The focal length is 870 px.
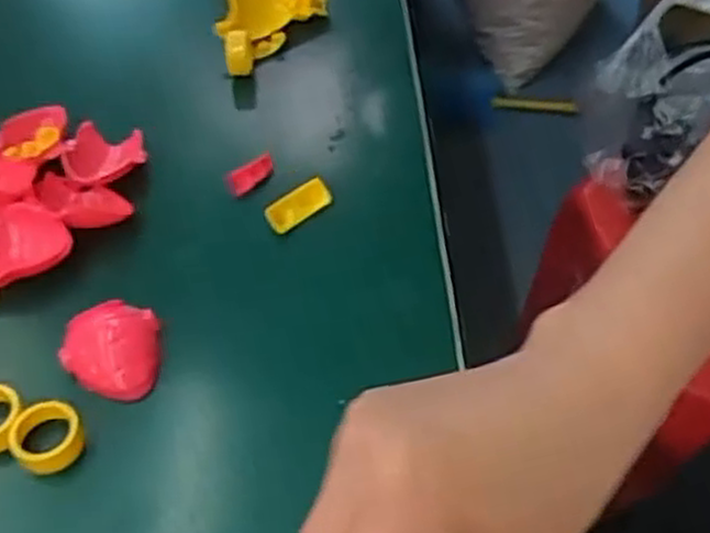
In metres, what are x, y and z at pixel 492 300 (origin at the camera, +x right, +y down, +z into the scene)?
(0.272, 0.067, 1.705)

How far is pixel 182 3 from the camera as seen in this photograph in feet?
2.040

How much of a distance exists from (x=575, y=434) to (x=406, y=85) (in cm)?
31.8

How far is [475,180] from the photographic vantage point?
1.524 meters

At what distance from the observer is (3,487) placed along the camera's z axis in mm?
333

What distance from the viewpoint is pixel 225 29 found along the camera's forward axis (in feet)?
1.600

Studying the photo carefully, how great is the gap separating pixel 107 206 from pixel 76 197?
0.020m

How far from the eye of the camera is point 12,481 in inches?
13.11

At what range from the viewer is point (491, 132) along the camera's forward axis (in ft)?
4.967

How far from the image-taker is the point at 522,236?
1.630m

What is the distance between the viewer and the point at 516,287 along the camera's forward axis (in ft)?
5.559

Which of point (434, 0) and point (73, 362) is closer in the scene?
point (73, 362)

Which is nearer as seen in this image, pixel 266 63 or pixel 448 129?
pixel 266 63

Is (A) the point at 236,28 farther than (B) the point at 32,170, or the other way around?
(A) the point at 236,28

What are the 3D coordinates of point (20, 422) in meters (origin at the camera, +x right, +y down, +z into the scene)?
(-0.127, 0.059, 0.333)

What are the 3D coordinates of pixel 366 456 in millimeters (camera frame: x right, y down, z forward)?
(3, 51, 233)

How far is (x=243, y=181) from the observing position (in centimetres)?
42.8

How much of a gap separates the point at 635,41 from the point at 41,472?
21.70 inches

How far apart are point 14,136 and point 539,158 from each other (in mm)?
1201

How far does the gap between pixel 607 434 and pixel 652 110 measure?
486mm

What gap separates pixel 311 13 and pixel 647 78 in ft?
0.975

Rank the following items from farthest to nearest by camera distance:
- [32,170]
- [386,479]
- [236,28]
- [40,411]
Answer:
[236,28], [32,170], [40,411], [386,479]

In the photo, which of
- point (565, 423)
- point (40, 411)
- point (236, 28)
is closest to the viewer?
point (565, 423)
